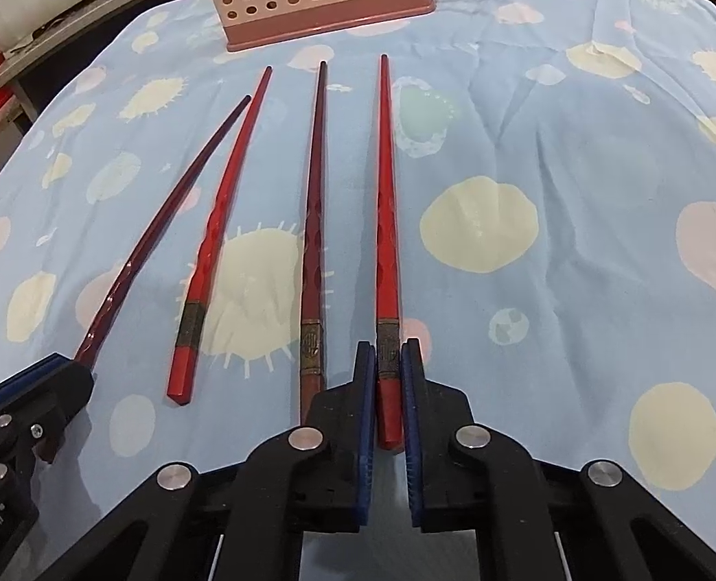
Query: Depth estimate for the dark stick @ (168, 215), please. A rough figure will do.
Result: It's about 20 centimeters away.
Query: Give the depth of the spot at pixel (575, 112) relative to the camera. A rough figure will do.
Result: Close to 18 centimeters.
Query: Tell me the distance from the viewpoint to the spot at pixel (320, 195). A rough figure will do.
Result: It's roughly 19 centimeters from the lens.
